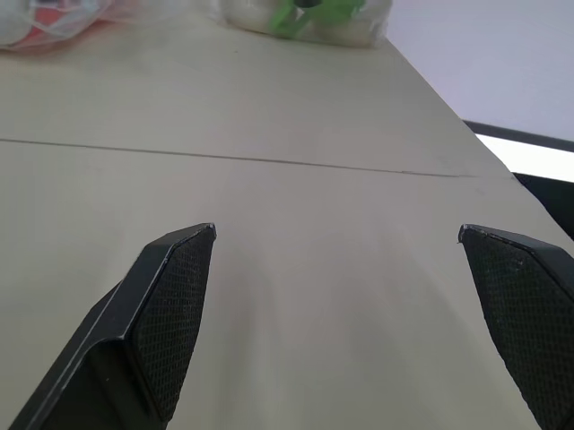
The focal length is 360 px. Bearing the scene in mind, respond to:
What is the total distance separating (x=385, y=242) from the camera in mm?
200

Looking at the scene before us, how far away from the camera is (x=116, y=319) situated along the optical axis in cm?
5.8

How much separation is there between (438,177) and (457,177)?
0.021 m

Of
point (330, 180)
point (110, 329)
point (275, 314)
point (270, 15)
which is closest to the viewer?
point (110, 329)

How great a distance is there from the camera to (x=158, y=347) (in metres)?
0.064

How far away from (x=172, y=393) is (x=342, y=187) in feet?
0.639

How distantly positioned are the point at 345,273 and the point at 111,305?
132 millimetres

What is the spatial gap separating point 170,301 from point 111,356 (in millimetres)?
16

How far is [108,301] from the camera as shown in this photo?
0.062m

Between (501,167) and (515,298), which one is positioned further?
(501,167)

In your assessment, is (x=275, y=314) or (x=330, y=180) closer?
(x=275, y=314)

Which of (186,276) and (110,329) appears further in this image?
(186,276)

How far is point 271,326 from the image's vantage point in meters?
0.147

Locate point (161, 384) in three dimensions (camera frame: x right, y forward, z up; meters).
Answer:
(-0.023, 0.066, -0.032)

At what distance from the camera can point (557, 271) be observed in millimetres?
67

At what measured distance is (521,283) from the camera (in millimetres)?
75

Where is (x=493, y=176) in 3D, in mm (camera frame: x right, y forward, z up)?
(187, 311, 35)

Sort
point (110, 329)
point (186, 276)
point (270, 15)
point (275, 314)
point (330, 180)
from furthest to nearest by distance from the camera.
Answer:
point (270, 15) → point (330, 180) → point (275, 314) → point (186, 276) → point (110, 329)

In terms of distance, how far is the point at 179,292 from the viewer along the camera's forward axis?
0.075 m

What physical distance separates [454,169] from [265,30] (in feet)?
0.915

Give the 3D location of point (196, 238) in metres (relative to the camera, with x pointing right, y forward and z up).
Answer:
(-0.021, 0.088, -0.006)

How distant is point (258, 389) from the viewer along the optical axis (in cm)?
12.4
